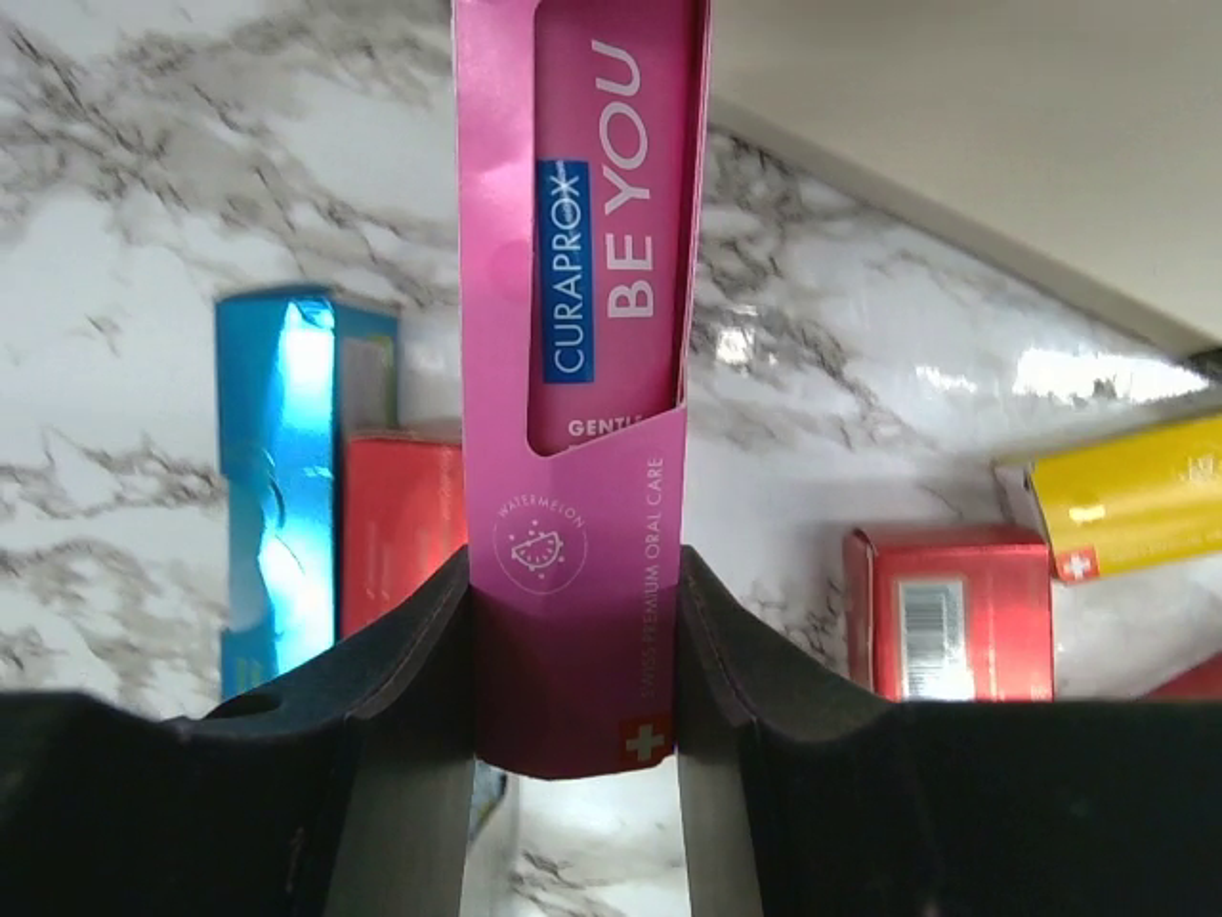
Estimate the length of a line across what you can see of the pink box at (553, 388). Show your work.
Actual span ≈ 3.4 cm
Opposite edges: (464, 388), (682, 388)
Apparent span = 682 − 464 = 218 px
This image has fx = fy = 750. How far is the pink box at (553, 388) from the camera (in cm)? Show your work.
Depth = focal length × actual span / apparent span = 750 × 3.4 / 218 = 11.7 cm
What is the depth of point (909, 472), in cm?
24.4
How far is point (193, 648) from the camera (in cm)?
28.7
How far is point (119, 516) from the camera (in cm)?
28.7
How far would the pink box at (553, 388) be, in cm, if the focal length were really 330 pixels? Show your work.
Depth = focal length × actual span / apparent span = 330 × 3.4 / 218 = 5.1 cm
